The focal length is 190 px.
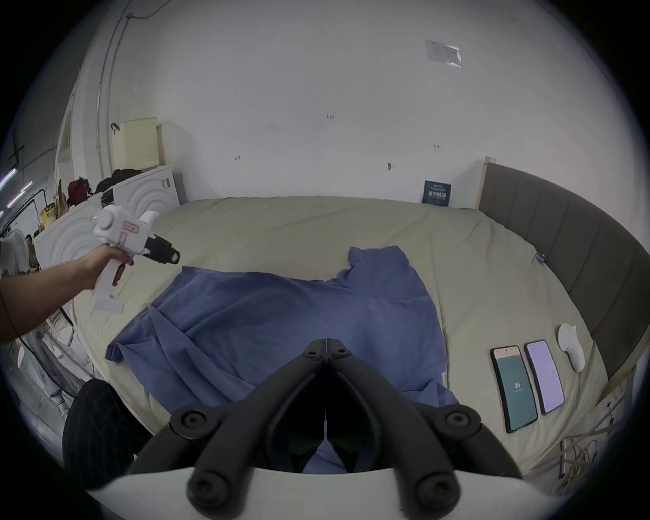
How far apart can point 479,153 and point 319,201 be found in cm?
104.1

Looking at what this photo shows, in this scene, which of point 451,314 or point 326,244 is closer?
point 451,314

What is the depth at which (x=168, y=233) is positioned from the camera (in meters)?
0.72

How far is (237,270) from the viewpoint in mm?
458

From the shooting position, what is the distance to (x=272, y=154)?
1.03 m

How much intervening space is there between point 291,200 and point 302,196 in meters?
0.08

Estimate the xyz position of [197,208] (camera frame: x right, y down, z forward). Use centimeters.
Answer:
(-83.1, -33.5, 104.6)

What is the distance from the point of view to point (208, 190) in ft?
3.99

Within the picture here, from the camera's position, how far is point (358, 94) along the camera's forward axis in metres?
0.78

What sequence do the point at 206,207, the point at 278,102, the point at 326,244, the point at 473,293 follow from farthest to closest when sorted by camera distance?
1. the point at 206,207
2. the point at 278,102
3. the point at 326,244
4. the point at 473,293

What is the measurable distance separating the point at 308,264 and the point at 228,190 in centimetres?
109.2

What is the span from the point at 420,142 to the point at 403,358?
1100 mm

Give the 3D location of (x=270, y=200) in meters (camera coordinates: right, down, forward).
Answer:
(-0.313, -0.343, 1.036)

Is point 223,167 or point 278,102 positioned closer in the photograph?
point 278,102

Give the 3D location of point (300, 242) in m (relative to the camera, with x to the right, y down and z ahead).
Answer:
(-0.073, -0.053, 0.573)

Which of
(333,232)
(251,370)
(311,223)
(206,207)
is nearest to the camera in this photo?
(251,370)

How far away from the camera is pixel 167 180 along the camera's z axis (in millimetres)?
1107

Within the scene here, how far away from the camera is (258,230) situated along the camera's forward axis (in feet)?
2.20

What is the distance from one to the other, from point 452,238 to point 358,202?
521 mm

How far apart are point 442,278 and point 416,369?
0.841ft

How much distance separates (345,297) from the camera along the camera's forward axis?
352mm

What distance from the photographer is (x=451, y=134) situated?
0.79 metres

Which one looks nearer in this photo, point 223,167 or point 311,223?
point 311,223
